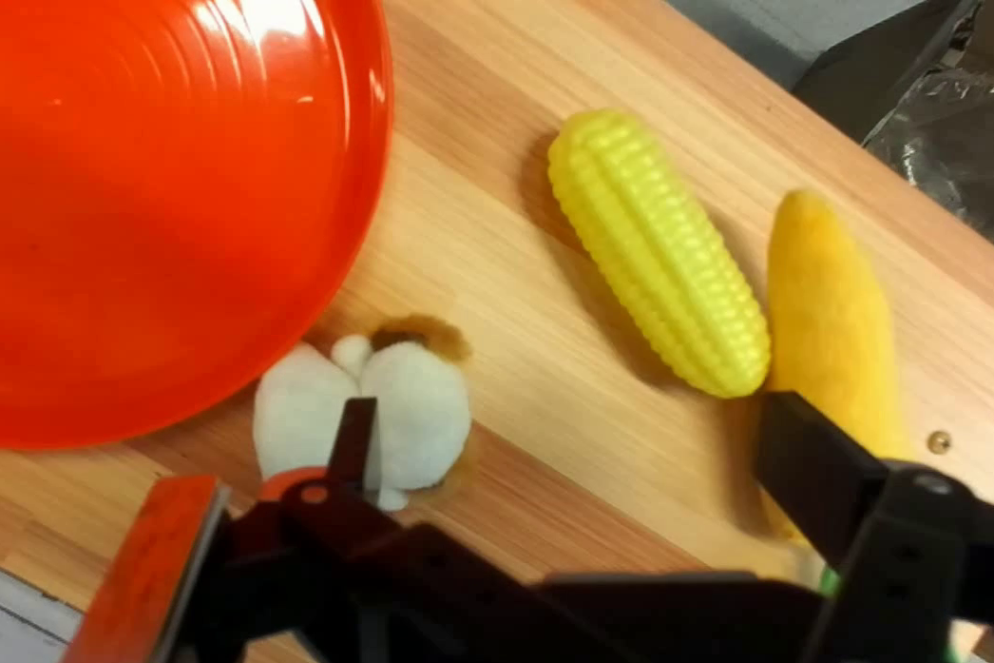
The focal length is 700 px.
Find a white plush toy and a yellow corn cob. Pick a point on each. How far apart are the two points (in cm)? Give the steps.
White plush toy: at (396, 367), depth ≈ 19.6 cm
Yellow corn cob: at (649, 236), depth ≈ 19.4 cm
Difference in the image plane ≈ 7.9 cm
Depth difference = 19.6 - 19.4 = 0.2 cm
Straight-line distance = sqrt(difference in the image plane^2 + depth difference^2) = sqrt(7.9^2 + 0.2^2) = 7.9 cm
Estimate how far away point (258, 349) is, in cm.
20.4
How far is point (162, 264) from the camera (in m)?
0.207
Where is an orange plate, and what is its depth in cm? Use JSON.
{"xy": [117, 150], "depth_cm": 20.3}
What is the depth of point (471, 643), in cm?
7.5
